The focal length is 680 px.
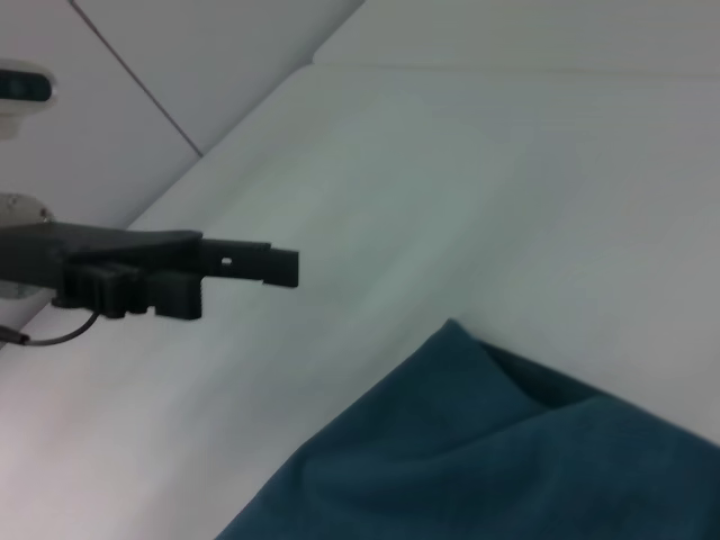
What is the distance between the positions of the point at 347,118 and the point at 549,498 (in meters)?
0.49

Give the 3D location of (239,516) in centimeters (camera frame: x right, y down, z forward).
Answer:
(-6.9, 13.3, 37.4)

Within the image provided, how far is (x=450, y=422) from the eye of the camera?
359 millimetres

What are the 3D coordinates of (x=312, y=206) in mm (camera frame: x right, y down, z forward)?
(-50, -61, 625)

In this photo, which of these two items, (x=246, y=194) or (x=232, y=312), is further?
(x=246, y=194)

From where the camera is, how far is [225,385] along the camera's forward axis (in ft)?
1.68

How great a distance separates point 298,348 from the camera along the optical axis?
0.49 meters

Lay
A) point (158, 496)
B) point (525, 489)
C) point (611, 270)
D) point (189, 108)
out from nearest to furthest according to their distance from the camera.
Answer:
point (525, 489), point (611, 270), point (158, 496), point (189, 108)

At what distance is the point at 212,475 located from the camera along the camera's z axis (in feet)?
1.48

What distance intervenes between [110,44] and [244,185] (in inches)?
8.67

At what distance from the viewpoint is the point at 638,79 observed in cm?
49.9

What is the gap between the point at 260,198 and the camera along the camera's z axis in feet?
2.27

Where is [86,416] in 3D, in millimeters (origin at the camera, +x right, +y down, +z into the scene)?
(-238, 123, 584)

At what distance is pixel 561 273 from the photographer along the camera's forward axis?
410mm

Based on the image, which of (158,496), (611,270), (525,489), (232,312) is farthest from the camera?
(232,312)

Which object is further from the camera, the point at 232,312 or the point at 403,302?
the point at 232,312

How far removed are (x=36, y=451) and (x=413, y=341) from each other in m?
0.36

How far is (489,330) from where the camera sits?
0.41m

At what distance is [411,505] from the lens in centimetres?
34.0

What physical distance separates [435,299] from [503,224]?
0.235 feet

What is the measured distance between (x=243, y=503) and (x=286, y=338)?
0.13 metres

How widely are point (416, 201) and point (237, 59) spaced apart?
0.42 m
